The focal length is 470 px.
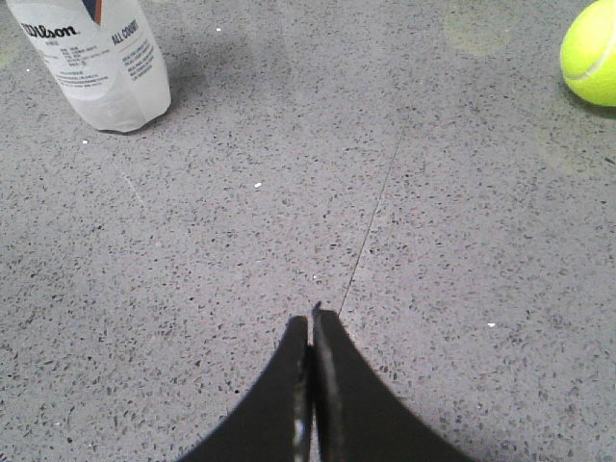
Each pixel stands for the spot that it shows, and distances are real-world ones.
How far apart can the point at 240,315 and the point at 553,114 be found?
0.23 metres

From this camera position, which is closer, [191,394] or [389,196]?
[191,394]

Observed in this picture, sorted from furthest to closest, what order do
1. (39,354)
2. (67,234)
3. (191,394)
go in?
(67,234)
(39,354)
(191,394)

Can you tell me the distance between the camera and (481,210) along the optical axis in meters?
0.26

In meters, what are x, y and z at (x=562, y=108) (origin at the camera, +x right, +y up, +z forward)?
(0.159, 0.071, 0.301)

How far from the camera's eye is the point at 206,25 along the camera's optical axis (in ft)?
1.41

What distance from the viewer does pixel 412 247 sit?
0.25 metres

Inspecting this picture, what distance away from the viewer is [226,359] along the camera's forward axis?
228 millimetres

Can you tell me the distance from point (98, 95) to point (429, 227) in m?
0.23

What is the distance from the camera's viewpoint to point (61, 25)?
27.6 cm

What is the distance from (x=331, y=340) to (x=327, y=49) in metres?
0.32

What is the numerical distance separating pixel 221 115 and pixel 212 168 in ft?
0.18

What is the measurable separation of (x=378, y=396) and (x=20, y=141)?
0.38 m

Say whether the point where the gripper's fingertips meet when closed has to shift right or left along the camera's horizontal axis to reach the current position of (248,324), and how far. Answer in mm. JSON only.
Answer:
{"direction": "left", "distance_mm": 32}

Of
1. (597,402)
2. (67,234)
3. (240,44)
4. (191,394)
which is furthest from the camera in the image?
(240,44)

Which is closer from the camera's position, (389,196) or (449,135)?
(389,196)

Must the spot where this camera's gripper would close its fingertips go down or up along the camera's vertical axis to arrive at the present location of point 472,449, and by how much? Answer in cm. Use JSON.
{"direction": "down", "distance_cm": 5.9}

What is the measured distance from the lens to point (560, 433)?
0.618ft

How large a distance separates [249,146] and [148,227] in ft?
0.28

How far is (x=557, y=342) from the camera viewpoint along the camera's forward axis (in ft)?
0.69

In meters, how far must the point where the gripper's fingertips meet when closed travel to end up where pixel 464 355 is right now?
0.12

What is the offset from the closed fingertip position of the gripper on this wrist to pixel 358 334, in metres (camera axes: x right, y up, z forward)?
(0.022, -0.023, 0.109)

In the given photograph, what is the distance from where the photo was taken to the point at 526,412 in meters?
0.20

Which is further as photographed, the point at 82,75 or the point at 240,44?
the point at 240,44

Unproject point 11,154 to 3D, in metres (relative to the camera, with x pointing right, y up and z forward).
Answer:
(-0.222, 0.049, 0.351)

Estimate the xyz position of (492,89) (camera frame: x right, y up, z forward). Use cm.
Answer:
(12.2, 8.9, 32.1)

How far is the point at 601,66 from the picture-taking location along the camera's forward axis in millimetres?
262
